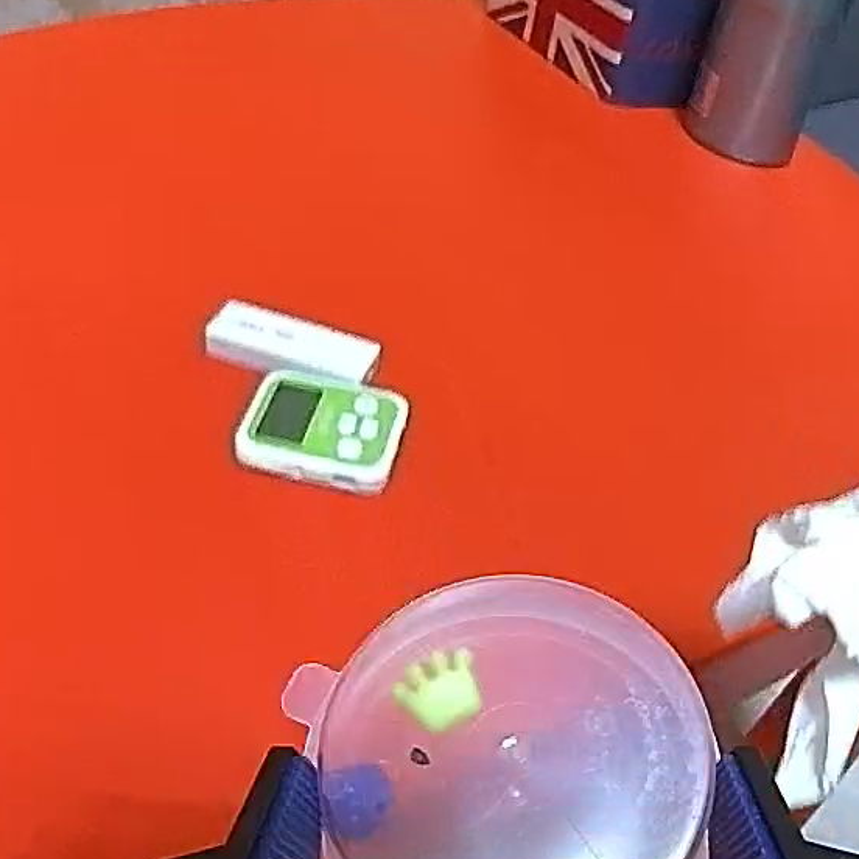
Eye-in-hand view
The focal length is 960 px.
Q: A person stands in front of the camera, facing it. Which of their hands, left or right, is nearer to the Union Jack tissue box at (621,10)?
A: left
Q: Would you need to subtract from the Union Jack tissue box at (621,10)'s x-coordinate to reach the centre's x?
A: yes
